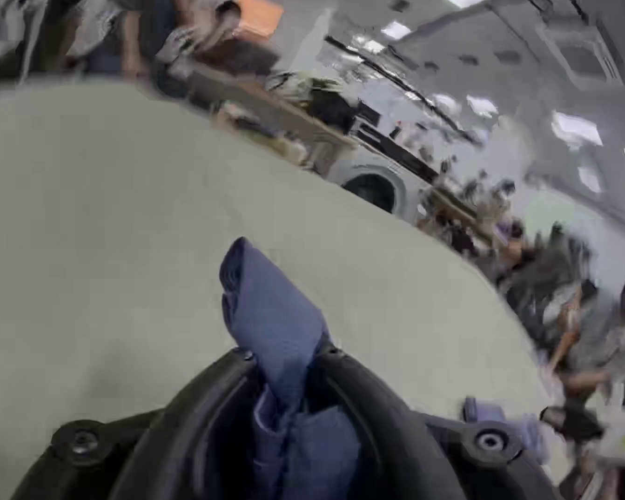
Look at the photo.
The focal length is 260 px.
Quick one: depth of the surface at (x=185, y=261), in m? Roughly is fine. Number only. 0.3
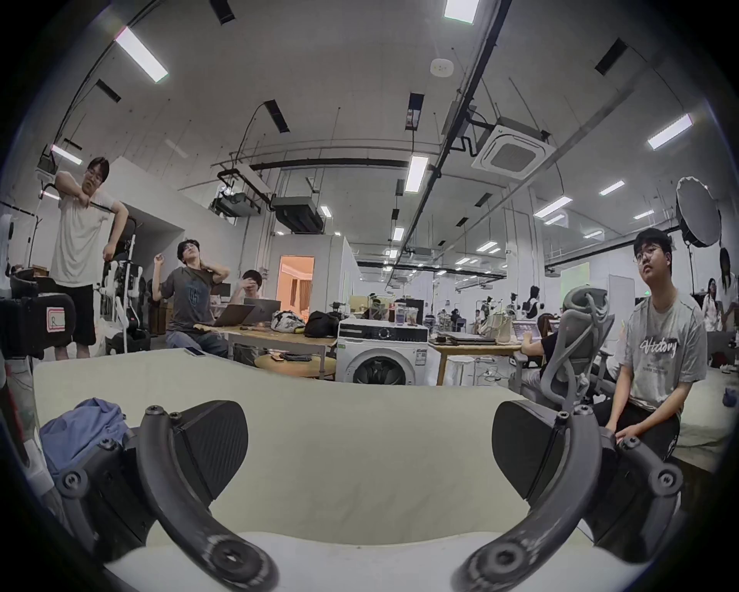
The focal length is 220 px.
Quick one: depth of the surface at (x=286, y=369), in m? Roughly is fine. Number only. 1.6
